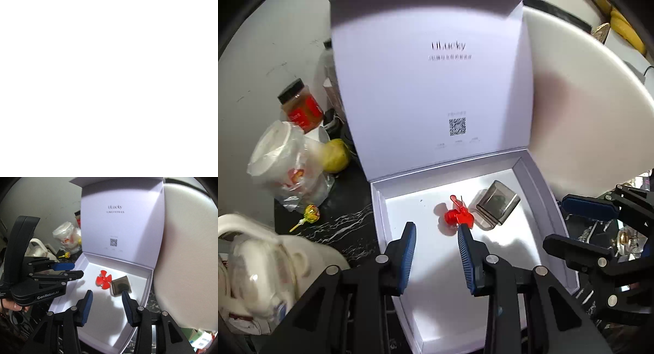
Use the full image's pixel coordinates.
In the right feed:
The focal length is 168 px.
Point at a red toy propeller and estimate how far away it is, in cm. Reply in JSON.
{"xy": [457, 214], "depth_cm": 20.5}
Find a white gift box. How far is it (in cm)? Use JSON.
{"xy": [379, 217], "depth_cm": 18.2}
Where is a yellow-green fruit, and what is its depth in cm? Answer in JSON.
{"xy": [336, 155], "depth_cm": 22.3}
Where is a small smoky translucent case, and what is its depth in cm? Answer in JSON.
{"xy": [495, 208], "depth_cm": 20.1}
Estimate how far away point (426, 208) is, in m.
0.23
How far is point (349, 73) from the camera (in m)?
0.12
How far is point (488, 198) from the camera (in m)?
0.20
